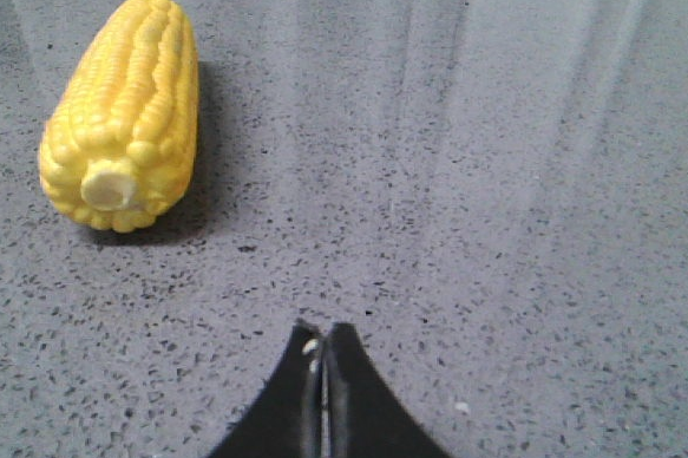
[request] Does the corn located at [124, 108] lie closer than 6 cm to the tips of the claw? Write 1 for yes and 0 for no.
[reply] 0
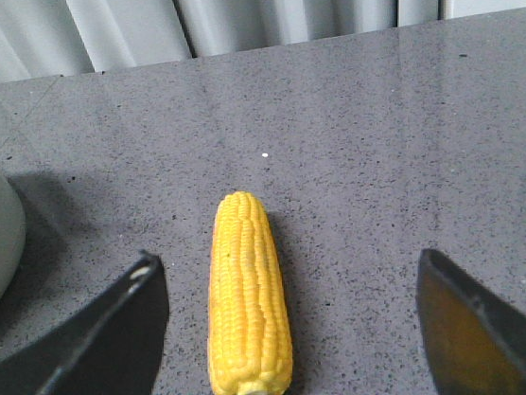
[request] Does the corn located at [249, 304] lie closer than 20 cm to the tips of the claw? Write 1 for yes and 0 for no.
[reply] 1
